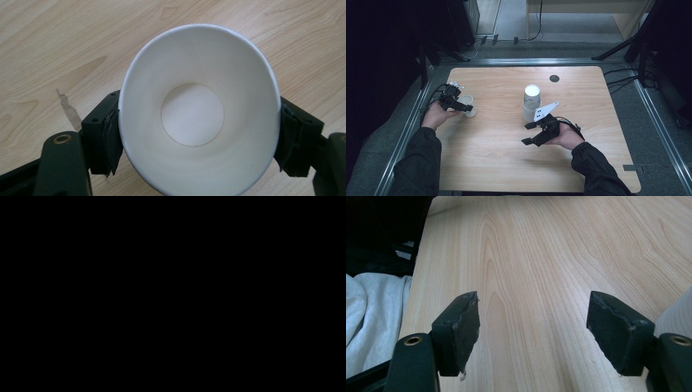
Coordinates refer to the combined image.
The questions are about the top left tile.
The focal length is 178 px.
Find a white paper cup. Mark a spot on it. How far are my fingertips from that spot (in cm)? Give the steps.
Where the fingertips would meet: pixel (188, 101), depth ≈ 11.2 cm
White paper cup: pixel (198, 110), depth ≈ 14.1 cm
Ahead = object depth − fingertip depth = 14.1 − 11.2 = 2.9 cm
Right of the fingertips ≈ 1.1 cm
Down from the fingertips ≈ 0.8 cm
Distance = √(ahead² + right² + down²) = √(2.9² + 1.1² + 0.8²) = 3.2 cm
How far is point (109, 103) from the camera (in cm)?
8.2
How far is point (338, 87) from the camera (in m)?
0.163
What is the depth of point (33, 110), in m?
0.154
